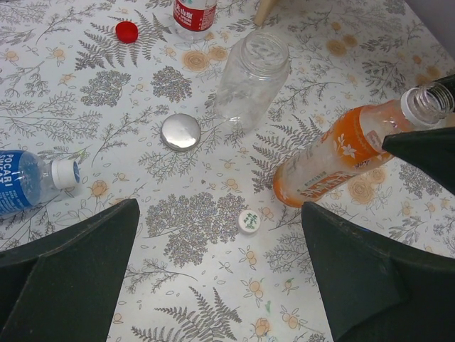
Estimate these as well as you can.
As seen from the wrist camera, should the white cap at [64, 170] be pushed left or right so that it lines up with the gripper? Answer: Right
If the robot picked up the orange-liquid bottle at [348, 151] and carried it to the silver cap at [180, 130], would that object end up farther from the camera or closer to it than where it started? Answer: Farther
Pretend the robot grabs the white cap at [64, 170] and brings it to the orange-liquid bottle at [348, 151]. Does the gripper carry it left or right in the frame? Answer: Right
